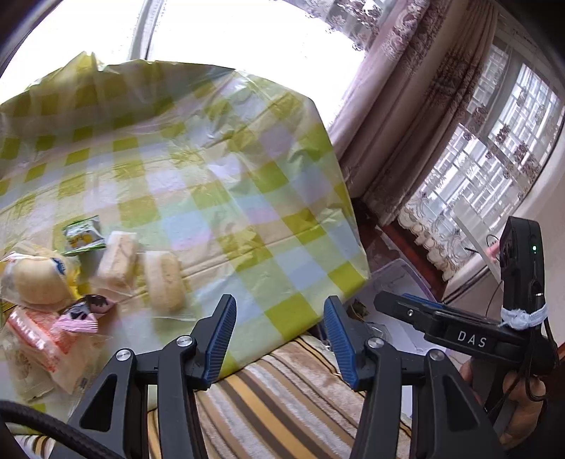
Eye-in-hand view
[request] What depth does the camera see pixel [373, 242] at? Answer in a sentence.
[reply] Pixel [373, 242] sits about 168.9 centimeters away.
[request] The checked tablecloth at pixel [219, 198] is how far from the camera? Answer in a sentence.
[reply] It's roughly 31.9 centimeters from the lens.
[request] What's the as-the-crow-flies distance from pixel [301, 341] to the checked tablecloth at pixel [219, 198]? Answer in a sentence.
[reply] My estimate is 23.3 centimeters.
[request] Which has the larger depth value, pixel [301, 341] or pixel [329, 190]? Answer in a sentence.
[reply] I think pixel [329, 190].
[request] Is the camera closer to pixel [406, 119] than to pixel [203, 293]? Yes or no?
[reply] no
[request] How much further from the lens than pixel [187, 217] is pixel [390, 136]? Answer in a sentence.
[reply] That's about 89.0 centimeters.
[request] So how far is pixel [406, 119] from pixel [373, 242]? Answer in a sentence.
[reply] They're about 101.4 centimeters apart.
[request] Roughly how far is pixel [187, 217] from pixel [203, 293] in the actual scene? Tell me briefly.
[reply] Somewhere around 11.4 centimeters.
